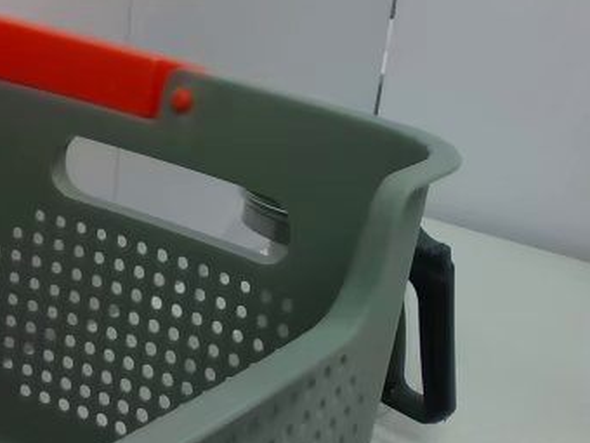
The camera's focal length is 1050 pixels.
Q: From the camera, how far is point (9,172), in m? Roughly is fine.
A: About 0.44 metres.
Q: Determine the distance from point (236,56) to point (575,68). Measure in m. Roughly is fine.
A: About 0.31 metres.
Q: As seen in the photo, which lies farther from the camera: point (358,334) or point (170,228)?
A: Point (170,228).
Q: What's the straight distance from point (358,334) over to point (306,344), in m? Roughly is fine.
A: About 0.02 metres.
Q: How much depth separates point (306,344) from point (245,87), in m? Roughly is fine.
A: About 0.12 metres.
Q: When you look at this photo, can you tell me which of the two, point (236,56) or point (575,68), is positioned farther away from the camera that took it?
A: Point (575,68).
